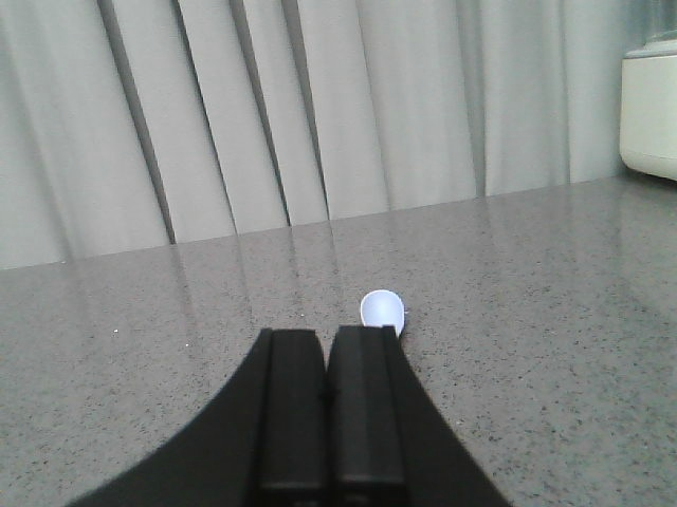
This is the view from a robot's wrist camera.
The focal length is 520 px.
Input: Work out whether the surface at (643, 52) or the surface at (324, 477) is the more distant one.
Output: the surface at (643, 52)
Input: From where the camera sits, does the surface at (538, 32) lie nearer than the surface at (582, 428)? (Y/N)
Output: N
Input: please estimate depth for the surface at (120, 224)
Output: 798 mm
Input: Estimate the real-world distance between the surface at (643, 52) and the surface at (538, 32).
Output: 137 mm
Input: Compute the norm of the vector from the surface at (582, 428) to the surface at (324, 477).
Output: 275 mm
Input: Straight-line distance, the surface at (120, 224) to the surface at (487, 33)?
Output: 598 mm
